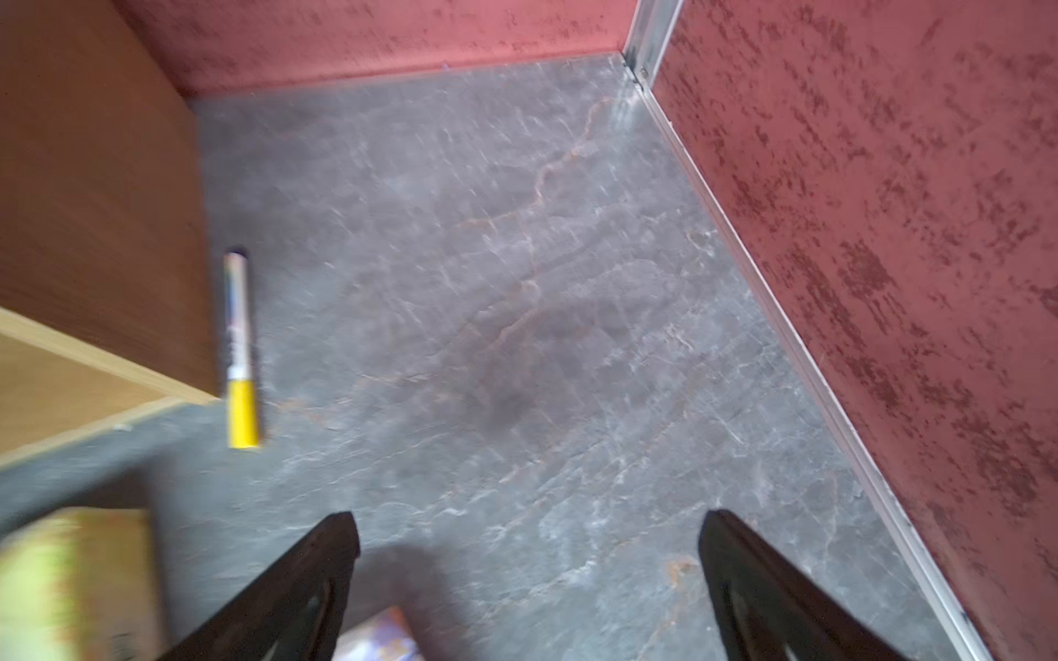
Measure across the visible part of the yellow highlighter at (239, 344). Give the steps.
Real size ≈ 13.7 cm
Opposite edges: (235, 249), (244, 448)
Size in pixels = √((244 - 235)² + (448 - 249)²) = 199 px
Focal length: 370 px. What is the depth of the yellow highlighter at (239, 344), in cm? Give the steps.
Depth = focal length × real size / size in pixels = 370 × 13.7 / 199 = 25.5 cm
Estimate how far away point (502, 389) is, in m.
0.255
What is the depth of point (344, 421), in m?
0.237
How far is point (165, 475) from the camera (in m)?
0.217
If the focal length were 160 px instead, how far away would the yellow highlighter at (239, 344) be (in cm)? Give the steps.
Depth = focal length × real size / size in pixels = 160 × 13.7 / 199 = 11.0 cm
